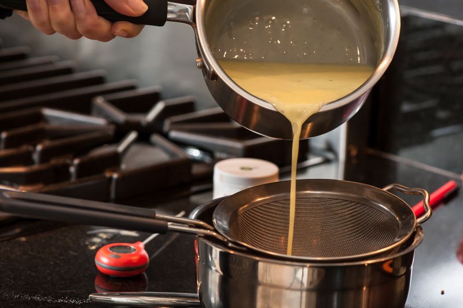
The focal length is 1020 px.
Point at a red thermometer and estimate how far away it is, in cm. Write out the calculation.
Location: (124, 258)
Edges: (98, 268), (184, 213)
Span in the image = √((184 - 98)² + (268 - 213)²) = 102 px
Real span ≈ 9.8 cm
Distance = focal length × real span / span in the image = 1020 × 9.8 / 102 = 98.0 cm
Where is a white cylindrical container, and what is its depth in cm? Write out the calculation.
Location: (242, 175)
Edges: (213, 180), (278, 167)
Span in the image = √((278 - 213)² + (180 - 167)²) = 66 px
Real span ≈ 7.1 cm
Distance = focal length × real span / span in the image = 1020 × 7.1 / 66 = 109.7 cm
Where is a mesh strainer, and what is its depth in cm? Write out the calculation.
Location: (319, 219)
Edges: (213, 219), (429, 217)
Span in the image = √((429 - 213)² + (219 - 217)²) = 216 px
Real span ≈ 20.1 cm
Distance = focal length × real span / span in the image = 1020 × 20.1 / 216 = 94.9 cm
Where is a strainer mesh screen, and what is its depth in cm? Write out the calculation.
Location: (317, 227)
Edges: (230, 226), (398, 230)
Span in the image = √((398 - 230)² + (230 - 226)²) = 168 px
Real span ≈ 15.8 cm
Distance = focal length × real span / span in the image = 1020 × 15.8 / 168 = 95.9 cm
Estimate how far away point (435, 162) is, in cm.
128.4
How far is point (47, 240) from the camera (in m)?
1.066
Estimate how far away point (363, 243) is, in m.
0.948
